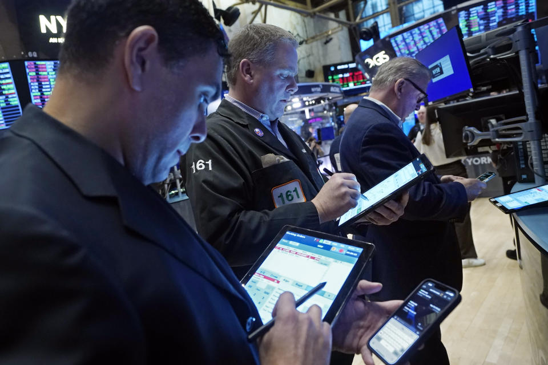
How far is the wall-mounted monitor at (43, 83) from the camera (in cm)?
249.9
